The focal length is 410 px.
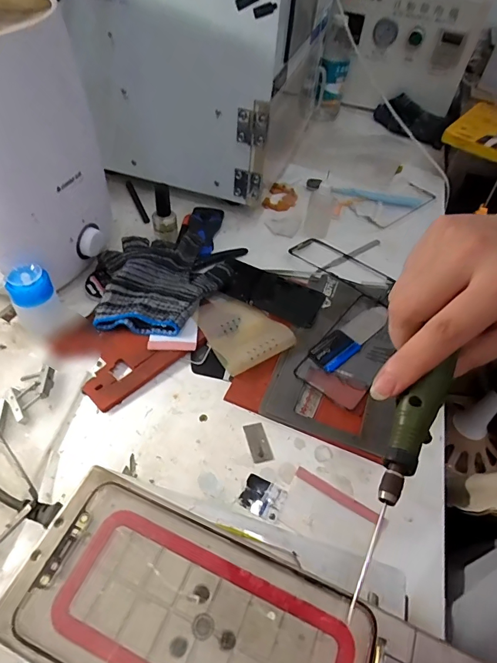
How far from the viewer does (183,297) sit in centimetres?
46.7

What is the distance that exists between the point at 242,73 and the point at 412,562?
52.2 centimetres

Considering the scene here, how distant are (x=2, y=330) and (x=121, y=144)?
312 mm

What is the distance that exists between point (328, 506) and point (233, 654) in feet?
0.657

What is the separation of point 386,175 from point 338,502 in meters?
0.594

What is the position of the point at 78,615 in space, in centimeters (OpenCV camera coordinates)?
(-7.0, 11.7, 16.9)

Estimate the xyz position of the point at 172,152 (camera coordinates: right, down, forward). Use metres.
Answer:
(-0.107, -0.251, 0.576)

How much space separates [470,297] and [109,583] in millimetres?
216

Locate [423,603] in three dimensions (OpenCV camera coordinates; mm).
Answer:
(134, 208, 315)

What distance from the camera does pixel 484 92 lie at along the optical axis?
815 mm

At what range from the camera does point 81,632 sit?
16.6 cm

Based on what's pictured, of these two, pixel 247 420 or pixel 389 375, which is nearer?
pixel 389 375

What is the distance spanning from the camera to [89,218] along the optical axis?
1.532ft

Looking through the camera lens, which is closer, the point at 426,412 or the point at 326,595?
the point at 326,595

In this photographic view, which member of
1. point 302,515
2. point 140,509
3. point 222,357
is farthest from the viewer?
point 222,357

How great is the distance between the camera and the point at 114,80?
0.522 m

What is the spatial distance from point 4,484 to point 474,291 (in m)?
0.359

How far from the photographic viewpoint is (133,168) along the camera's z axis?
24.01 inches

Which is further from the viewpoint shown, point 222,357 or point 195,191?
point 195,191

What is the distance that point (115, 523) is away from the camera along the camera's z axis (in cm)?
19.2

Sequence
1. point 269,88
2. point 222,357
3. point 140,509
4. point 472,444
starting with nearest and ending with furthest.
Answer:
1. point 140,509
2. point 222,357
3. point 269,88
4. point 472,444

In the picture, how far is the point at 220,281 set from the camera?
1.605 feet

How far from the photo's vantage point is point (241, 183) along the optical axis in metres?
0.569
